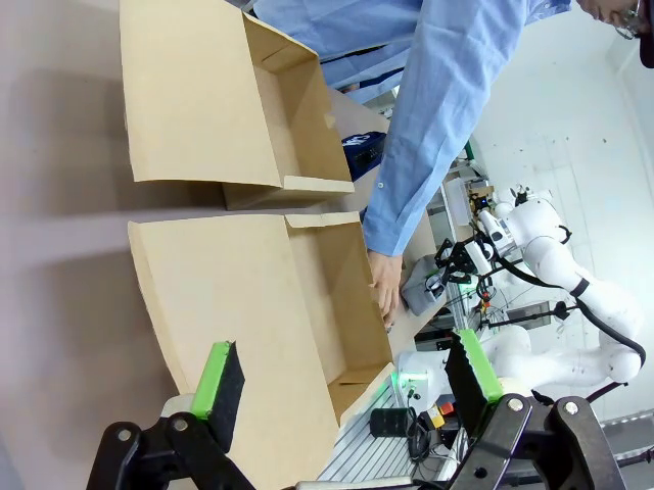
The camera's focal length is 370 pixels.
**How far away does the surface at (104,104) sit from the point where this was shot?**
30.6cm

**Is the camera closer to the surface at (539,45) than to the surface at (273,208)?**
no

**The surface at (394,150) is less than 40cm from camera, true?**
no

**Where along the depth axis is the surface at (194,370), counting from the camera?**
21.7cm

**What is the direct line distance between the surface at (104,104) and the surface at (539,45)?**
310.8cm

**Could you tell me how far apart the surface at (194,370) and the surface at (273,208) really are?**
31.5cm

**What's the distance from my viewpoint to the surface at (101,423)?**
24.9cm

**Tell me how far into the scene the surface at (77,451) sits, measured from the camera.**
22.1cm

